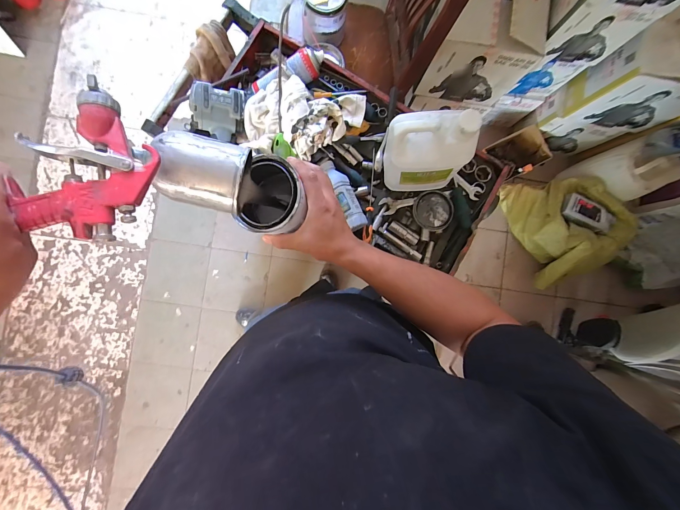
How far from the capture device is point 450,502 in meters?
0.151

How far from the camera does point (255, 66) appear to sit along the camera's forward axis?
754 mm

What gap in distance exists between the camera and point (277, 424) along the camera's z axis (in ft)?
0.792

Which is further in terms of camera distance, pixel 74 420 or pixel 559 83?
pixel 74 420

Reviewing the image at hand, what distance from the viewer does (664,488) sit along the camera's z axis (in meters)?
0.156

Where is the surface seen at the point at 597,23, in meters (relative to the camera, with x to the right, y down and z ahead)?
(0.781, -0.703, 0.882)

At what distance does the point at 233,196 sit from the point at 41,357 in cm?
178.8

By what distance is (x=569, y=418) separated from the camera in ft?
0.649

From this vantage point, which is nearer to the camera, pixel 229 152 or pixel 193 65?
pixel 229 152

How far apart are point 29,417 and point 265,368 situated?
1.869 metres

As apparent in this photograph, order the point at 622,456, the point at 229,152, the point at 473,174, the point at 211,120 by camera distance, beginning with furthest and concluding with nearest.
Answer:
the point at 473,174 > the point at 211,120 > the point at 229,152 > the point at 622,456

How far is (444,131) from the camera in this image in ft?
1.656

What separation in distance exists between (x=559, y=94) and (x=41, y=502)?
300.7 centimetres

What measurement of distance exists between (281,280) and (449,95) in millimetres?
1118

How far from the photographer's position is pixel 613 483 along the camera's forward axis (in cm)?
16.4

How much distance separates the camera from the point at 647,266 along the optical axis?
5.080 feet

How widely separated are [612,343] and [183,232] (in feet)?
6.772

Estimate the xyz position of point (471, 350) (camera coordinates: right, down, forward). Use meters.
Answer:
(0.169, 0.123, 0.372)

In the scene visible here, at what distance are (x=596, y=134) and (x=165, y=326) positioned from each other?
221.3 centimetres

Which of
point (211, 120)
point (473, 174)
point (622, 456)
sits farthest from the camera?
point (473, 174)

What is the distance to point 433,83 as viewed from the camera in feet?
3.746

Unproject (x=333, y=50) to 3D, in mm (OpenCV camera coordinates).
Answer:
(-24, -711, 1005)

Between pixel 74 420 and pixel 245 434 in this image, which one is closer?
pixel 245 434
